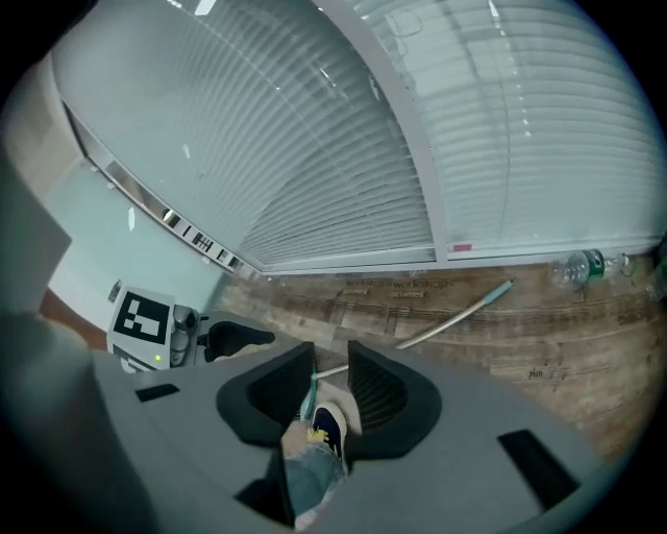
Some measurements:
> In this picture, how far from the camera is the spot at pixel x=430, y=171? Answer in a sentence.
The spot at pixel x=430, y=171 sits about 239 millimeters away.
> What distance is the small pink sticker from the camera at? Answer in a sentence.
I'd say 376 millimeters.
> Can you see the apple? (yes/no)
No
> Locate the grey-brown wood-plank floor with one point.
x=396, y=284
